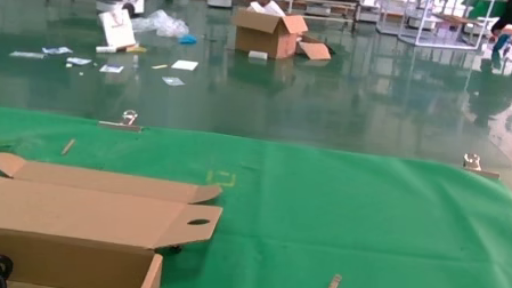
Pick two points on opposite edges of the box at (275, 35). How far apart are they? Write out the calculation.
Physical size ~ 56.7 cm
Edge pixels: (236, 31), (297, 38)
Size in pixels = sqrt((297 - 236)**2 + (38 - 31)**2) = 61 px
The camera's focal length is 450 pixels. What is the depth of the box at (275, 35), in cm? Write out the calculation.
Distance = focal length * physical size / size in pixels = 450 * 56.7 / 61 = 418.3 cm
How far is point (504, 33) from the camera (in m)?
4.919
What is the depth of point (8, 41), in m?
3.813
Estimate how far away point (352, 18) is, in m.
5.474
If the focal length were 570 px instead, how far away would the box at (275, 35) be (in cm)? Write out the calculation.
Distance = focal length * physical size / size in pixels = 570 * 56.7 / 61 = 529.8 cm
